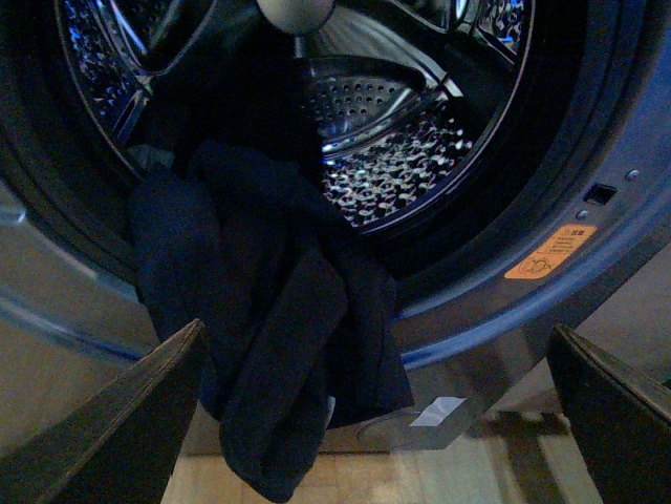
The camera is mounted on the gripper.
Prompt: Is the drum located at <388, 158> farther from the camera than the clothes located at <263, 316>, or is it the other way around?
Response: The drum

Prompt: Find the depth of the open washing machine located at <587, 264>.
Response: 13 inches

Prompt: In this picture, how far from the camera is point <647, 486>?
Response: 3 inches

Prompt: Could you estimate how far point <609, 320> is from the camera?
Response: 15 inches

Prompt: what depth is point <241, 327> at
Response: 11 inches

